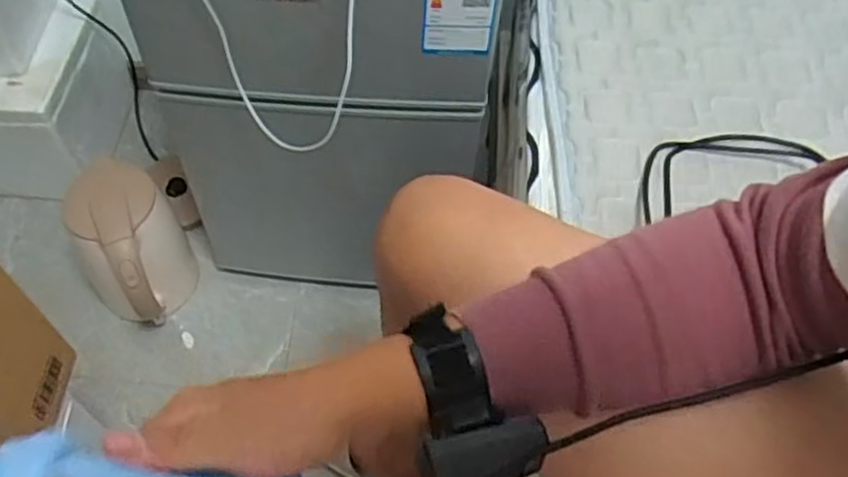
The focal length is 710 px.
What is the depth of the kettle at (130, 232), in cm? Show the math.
Edges: (89, 165), (167, 318)
Real span ~ 25.2 cm
Span in pixels = sqrt((167 - 89)**2 + (318 - 165)**2) = 172 px
Depth = focal length * real span / span in pixels = 710 * 25.2 / 172 = 104.0 cm
